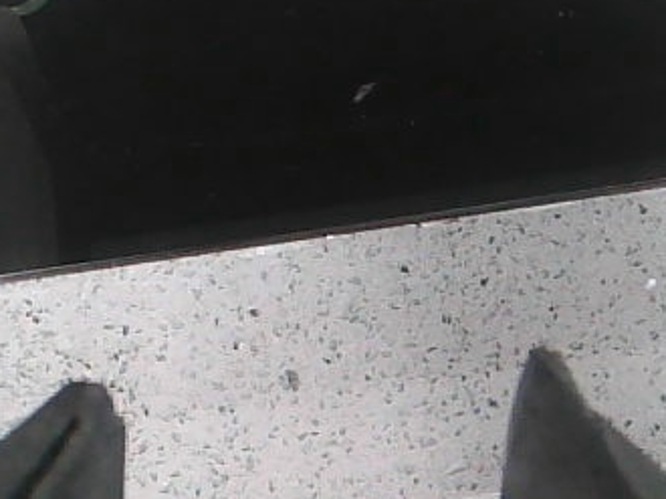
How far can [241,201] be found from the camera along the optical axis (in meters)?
0.302

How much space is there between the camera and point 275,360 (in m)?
0.288

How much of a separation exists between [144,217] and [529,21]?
143 millimetres

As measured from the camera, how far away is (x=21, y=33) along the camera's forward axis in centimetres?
32.2

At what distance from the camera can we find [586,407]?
108 mm

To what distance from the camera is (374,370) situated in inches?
11.33

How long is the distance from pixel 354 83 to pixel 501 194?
0.060 metres

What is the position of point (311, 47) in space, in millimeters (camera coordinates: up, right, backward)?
(66, -7, -323)

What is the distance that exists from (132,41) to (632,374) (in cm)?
18.8

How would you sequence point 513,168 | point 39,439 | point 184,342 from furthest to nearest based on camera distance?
point 513,168
point 184,342
point 39,439

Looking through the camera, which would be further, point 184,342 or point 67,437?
point 184,342

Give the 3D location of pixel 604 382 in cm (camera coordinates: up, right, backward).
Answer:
(-3.9, 7.9, -28.9)

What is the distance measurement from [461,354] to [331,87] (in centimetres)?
9.5

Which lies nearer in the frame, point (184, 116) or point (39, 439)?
point (39, 439)

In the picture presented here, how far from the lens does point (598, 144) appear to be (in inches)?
12.33

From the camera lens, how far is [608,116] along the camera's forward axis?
0.317 m

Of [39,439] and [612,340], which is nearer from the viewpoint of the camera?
[39,439]

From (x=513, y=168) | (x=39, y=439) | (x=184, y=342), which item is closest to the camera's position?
(x=39, y=439)

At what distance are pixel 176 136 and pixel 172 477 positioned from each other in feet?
0.343

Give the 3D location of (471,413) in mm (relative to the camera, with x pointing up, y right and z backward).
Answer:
(-47, 40, -284)

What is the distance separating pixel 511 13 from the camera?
0.331 meters

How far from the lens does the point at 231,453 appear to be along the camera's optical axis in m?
0.277

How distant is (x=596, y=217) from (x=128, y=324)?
14.7cm
